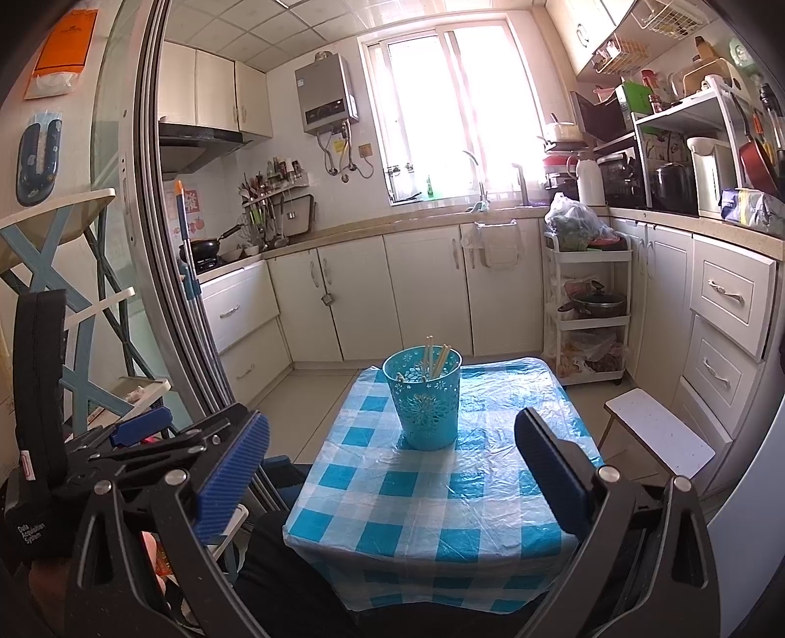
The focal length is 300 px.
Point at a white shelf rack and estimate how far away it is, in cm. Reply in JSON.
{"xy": [554, 257], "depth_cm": 101.7}
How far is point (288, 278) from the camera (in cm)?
160.1
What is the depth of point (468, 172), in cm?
167.4
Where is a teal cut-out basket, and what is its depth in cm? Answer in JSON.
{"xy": [426, 406], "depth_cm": 46.4}
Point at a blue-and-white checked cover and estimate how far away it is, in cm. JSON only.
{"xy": [396, 523], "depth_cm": 36.8}
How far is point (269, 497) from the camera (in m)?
0.639
